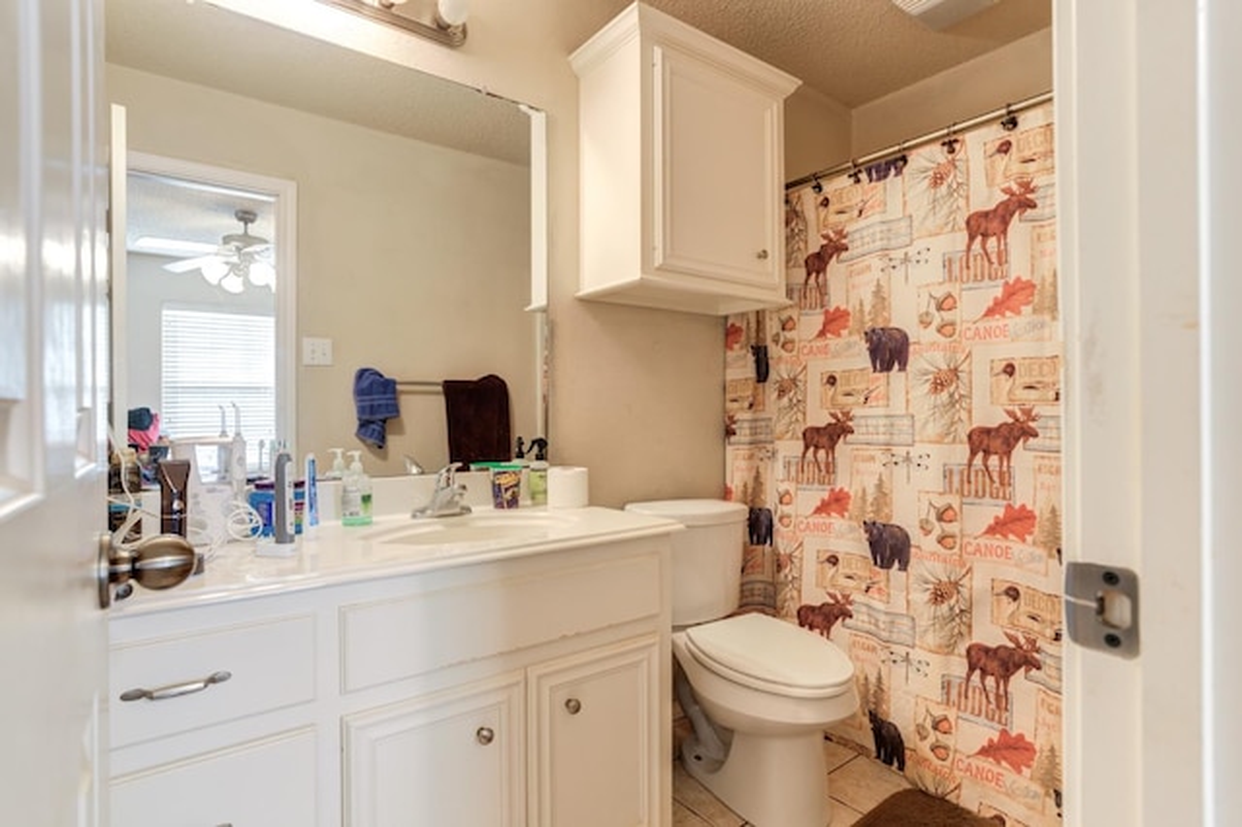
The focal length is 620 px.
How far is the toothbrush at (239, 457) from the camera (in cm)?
133.6
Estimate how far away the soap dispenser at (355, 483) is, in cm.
149.0
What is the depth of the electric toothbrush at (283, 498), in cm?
117.5
